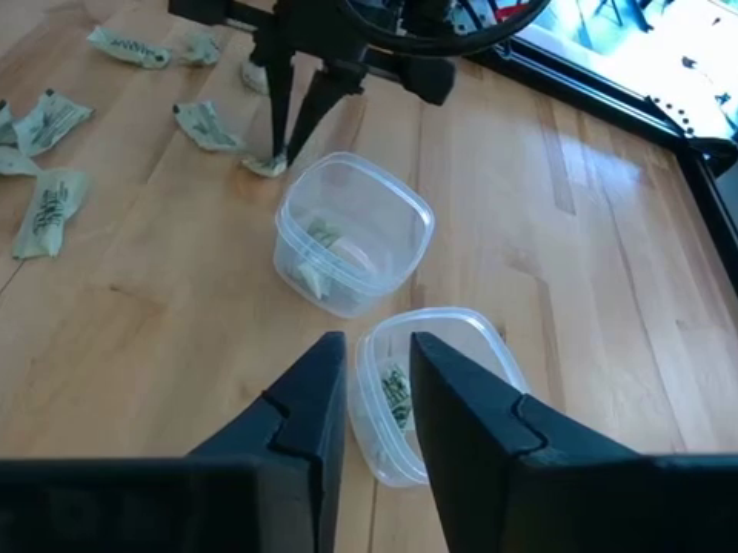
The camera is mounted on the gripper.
Is it more than 800 mm from the camera to the point at (398,241)? (yes/no) Answer: no
How far back from the lens is the point at (177,166), in millimeters? Roughly is fine. Answer: 328
Camera-to-point at (94,337) range, in millimeters? Roughly is fine. Answer: 246
Depth reading at the point at (289,51), in millimeters? Roughly is fine. Answer: 309
The point at (525,427) closer than 100 mm to the lens? (yes/no) Answer: yes
What's the distance from my viewpoint to the point at (46,174), in millimeters? Roughly is fine. Answer: 281
Need depth of the point at (578,223) from the camera. (in millimeters) Roughly is fine. Answer: 476
